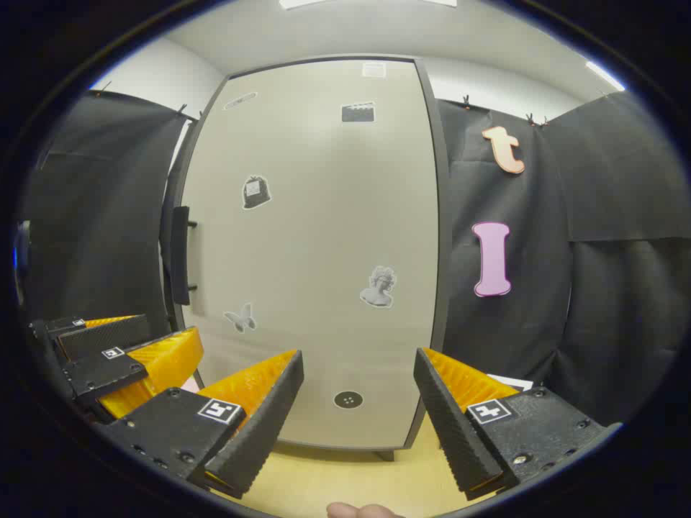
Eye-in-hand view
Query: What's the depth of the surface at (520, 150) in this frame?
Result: 25.2 inches
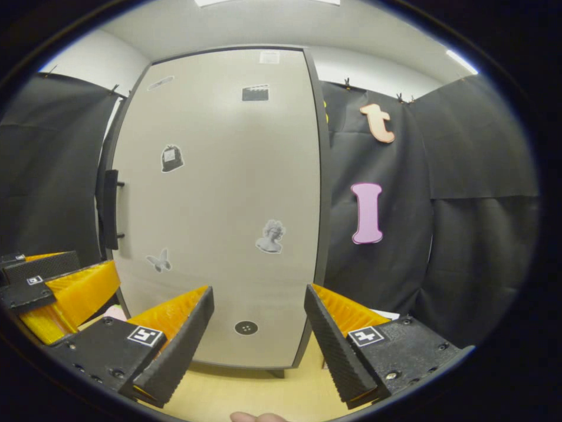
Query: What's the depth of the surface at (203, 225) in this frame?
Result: 8.3 inches
